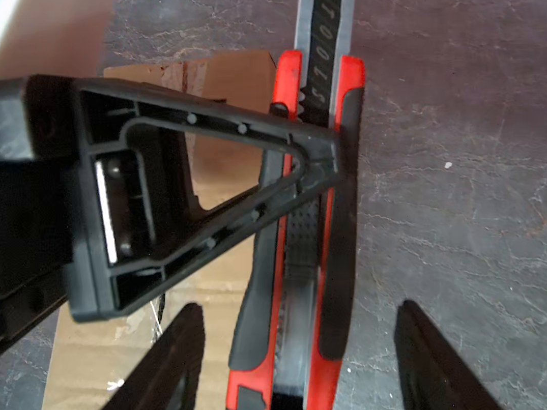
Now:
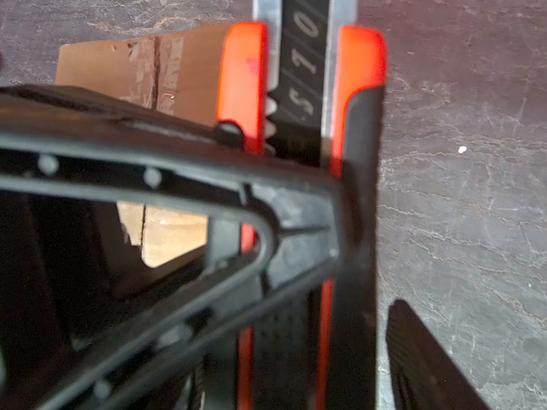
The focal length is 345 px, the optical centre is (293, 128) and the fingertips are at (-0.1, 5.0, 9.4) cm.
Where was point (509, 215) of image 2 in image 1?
[491, 224]
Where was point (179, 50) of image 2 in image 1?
[203, 72]
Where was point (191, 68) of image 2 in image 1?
[211, 87]
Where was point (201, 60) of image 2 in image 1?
[219, 80]
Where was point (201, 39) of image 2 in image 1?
[219, 64]
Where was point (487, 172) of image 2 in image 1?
[471, 185]
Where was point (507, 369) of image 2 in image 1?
[492, 367]
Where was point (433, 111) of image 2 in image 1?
[421, 130]
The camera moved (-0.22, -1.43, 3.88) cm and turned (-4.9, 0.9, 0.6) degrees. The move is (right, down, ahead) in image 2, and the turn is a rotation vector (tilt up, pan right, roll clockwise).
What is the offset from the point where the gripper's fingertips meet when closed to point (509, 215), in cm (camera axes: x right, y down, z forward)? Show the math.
Same point in image 1: (491, 224)
Lens distortion: small
Without the rotation = (491, 224) rotated by (4.9, -0.9, -0.6) degrees = (481, 190)
Parallax in x = 481 - 509 = -28 px
Pixels from centre = 481 - 293 = 188 px
Depth = (focal length * move right - pixels from centre * move ahead) / parallax = (345 * (-0.22) - 188 * 3.88) / (-28) = (-75.9 - 729.44) / (-28) = -805.34 / (-28) = 28.8 cm
Right of the camera ≈ 18.1 cm
Down from the camera ≈ 6.9 cm
Offset = (right, down, depth) - fingertips = (18.1, 6.9, 28.8) - (-0.1, 5.0, 9.4) = (18.2, 1.9, 19.4) cm
Between the fingers? no
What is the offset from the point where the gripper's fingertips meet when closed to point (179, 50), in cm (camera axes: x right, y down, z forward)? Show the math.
Same point in image 1: (203, 72)
Lens distortion: small
Without the rotation = (203, 72) rotated by (4.9, -0.9, -0.6) degrees = (195, 42)
Parallax in x = 195 - 179 = 16 px
Pixels from centre = 195 - 293 = -98 px
Depth = (focal length * move right - pixels from centre * move ahead) / parallax = (345 * (-0.22) - (-98) * 3.88) / 16 = (-75.9 - (-380.24)) / 16 = 304.34 / 16 = 19.0 cm
Right of the camera ≈ -6.3 cm
Down from the camera ≈ -4.0 cm
Offset = (right, down, depth) - fingertips = (-6.3, -4.0, 19.0) - (-0.1, 5.0, 9.4) = (-6.2, -9.0, 9.6) cm
Between the fingers? no
